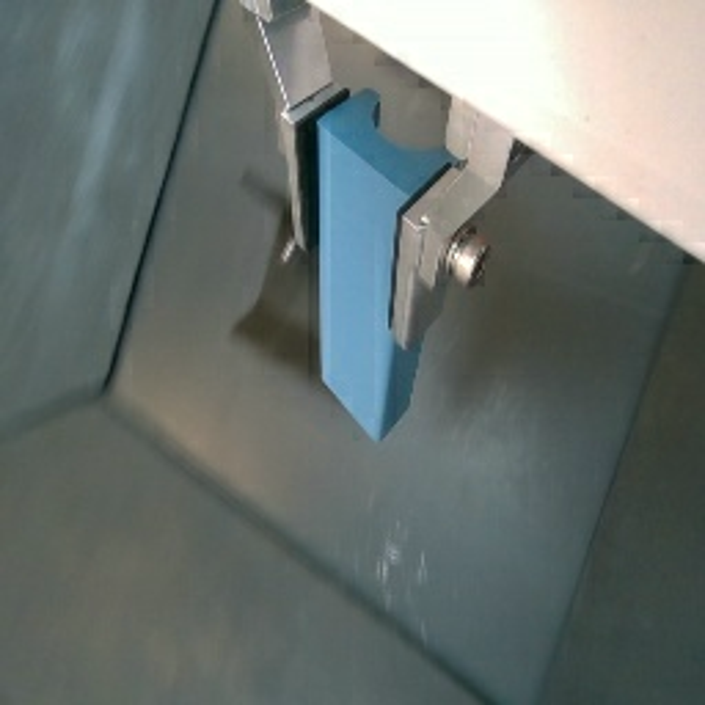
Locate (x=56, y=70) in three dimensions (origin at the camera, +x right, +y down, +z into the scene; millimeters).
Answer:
(-300, -221, 444)

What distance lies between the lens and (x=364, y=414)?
184mm

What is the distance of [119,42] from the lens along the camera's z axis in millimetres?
457

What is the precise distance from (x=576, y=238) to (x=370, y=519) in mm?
240

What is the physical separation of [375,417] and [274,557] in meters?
0.254

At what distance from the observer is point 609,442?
311 mm

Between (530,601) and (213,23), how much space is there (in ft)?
1.764

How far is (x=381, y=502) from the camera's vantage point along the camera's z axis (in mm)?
374

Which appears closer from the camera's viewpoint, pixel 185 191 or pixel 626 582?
pixel 626 582

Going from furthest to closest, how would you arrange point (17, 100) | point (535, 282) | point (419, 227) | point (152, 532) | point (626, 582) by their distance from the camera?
point (17, 100) > point (152, 532) > point (535, 282) > point (626, 582) > point (419, 227)

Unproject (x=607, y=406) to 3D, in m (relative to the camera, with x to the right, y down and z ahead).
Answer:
(0.193, 0.030, 0.313)

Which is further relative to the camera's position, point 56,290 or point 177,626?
point 56,290

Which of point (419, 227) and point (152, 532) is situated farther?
point (152, 532)

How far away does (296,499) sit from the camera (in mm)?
406

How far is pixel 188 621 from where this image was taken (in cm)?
36.1

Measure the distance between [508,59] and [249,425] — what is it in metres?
0.392

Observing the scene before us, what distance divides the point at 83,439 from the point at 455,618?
16.09 inches

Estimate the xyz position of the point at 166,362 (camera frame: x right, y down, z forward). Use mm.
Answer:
(-198, 8, 478)

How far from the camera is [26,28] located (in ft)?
1.417

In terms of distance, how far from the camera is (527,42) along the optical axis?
68 mm

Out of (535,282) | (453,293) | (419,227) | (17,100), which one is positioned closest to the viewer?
(419,227)

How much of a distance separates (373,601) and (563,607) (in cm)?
14.9

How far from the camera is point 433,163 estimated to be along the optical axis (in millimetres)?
119
